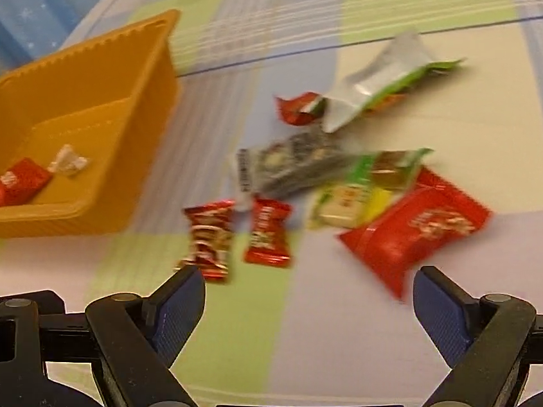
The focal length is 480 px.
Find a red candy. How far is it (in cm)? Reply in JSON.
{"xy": [437, 212], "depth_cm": 23.3}
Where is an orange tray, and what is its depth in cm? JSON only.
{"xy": [101, 96], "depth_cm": 45.8}
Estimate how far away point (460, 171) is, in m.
0.275
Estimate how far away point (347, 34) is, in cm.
39.9
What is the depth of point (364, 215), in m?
0.271
